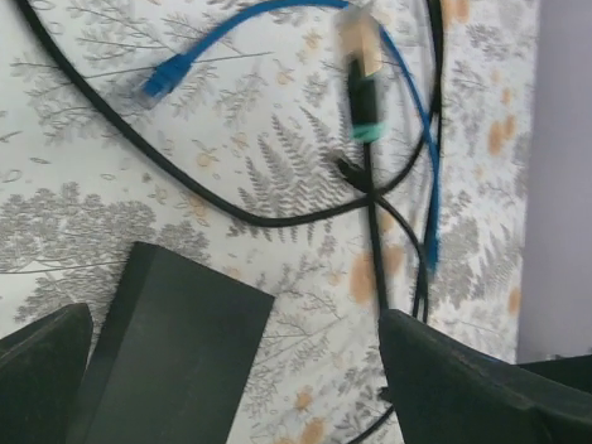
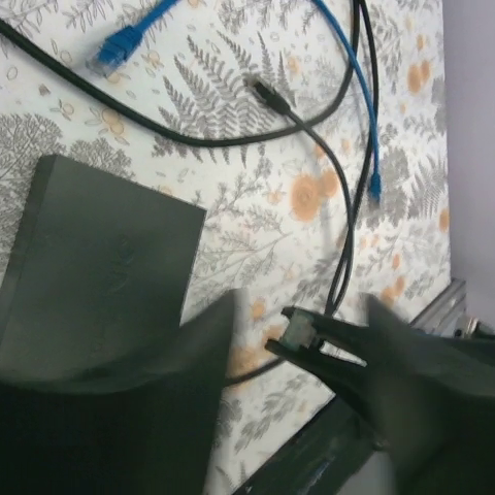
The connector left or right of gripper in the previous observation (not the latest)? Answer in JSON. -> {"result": "left"}
